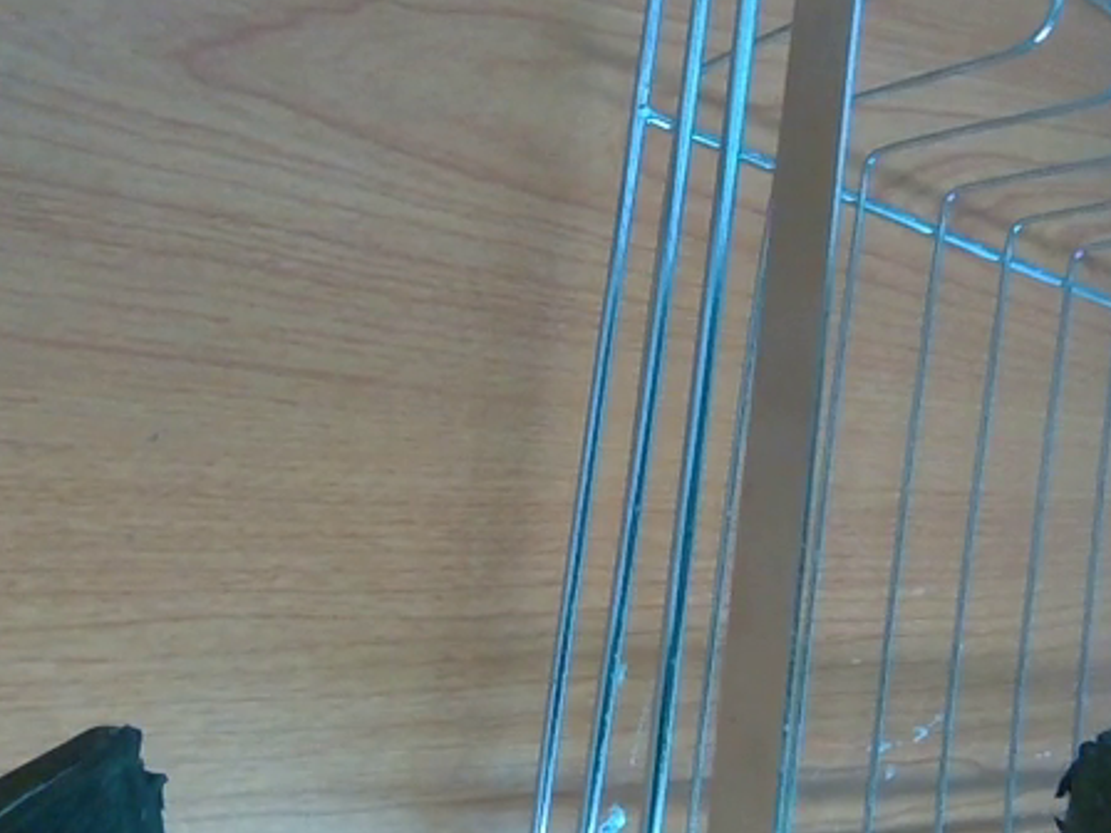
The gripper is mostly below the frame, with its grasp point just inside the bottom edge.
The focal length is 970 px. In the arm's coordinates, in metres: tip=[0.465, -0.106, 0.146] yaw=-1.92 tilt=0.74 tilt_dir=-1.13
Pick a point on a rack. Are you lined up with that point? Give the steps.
Rack: pixel (968, 474)
Going straight down, the gripper lands at: (284, 639)
Offset right in the picture ≈ 0.217 m
Offset up in the picture ≈ 0.038 m
Picture right, in the arm's axes = (cos(yaw), sin(yaw)) = (cos(-1.92), sin(-1.92)) = (-0.342, -0.940)
Picture up, in the arm's axes = (-sin(yaw), cos(yaw)) = (0.940, -0.342)
Move = offset right × picture right + offset up × picture up = 0.217 × (-0.342, -0.940) + 0.038 × (0.940, -0.342) = (-0.038, -0.217) m
Target = tip + move = (0.465, -0.106) + (-0.038, -0.217) = (0.427, -0.323) m
Distance to move = √((-0.038)² + (-0.217)²) = 0.220 m
Lined up (within 0.02 m)? 0.220 ≥ 0.02, so no
